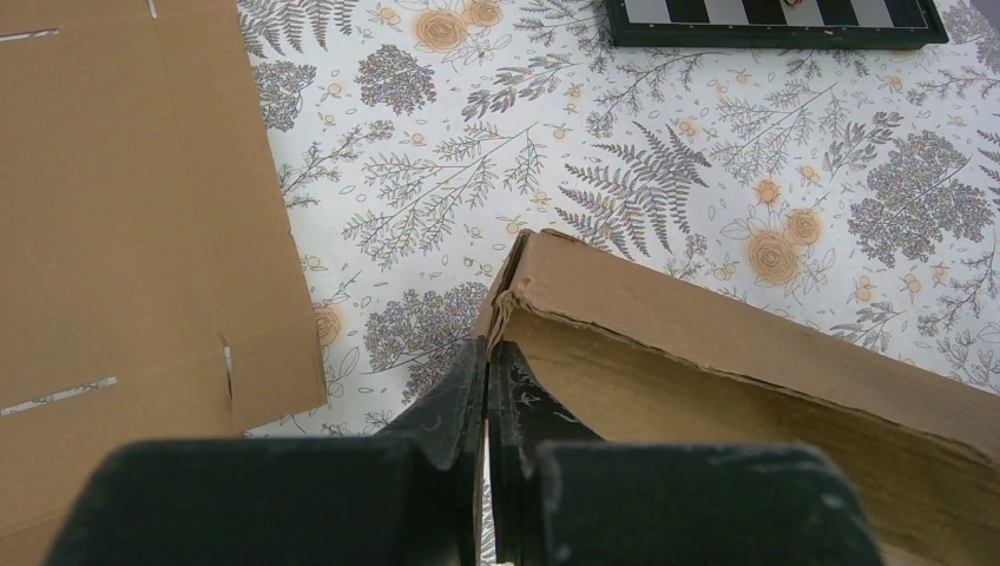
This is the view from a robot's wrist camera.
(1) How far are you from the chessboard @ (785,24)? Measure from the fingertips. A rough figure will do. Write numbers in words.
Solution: four hundred forty-four millimetres
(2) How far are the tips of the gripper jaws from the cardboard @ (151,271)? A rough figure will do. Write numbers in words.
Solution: two hundred seventy-five millimetres
